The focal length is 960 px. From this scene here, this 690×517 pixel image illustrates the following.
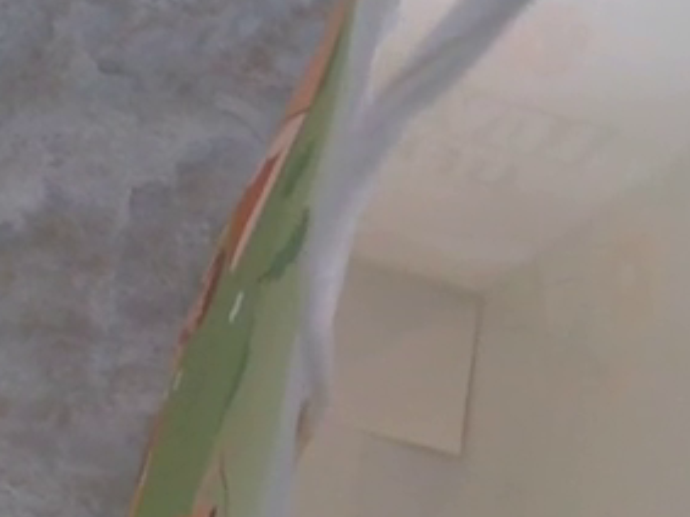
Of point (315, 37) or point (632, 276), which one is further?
point (315, 37)

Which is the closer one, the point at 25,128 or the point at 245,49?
the point at 25,128

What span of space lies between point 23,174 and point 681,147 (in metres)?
0.24

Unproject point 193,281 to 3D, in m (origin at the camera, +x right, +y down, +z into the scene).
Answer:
(-0.061, 0.009, 0.378)

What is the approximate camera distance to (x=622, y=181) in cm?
30.5

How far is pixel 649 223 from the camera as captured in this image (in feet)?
0.97

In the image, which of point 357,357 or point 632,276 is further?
point 357,357

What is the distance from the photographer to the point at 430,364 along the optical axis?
0.39 meters

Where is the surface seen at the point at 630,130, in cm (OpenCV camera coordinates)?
(8.0, -3.6, 28.2)

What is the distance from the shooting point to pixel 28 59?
1.298ft

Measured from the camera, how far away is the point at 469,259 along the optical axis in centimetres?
37.9

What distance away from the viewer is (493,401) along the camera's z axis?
368mm

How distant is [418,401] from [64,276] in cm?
14.7

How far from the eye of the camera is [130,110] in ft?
1.31

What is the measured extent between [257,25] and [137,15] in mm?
54

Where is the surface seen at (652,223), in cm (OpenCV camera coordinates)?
(9.0, -1.1, 29.6)

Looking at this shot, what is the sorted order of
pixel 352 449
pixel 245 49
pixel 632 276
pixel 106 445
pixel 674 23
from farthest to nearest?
pixel 245 49 > pixel 352 449 > pixel 106 445 > pixel 632 276 > pixel 674 23

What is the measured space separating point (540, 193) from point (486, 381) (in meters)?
0.09

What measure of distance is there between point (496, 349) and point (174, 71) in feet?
0.59

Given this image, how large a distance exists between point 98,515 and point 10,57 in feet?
0.64

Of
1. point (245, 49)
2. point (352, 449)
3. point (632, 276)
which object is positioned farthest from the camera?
point (245, 49)

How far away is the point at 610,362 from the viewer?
30.2 cm

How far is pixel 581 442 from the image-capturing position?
1.005 ft
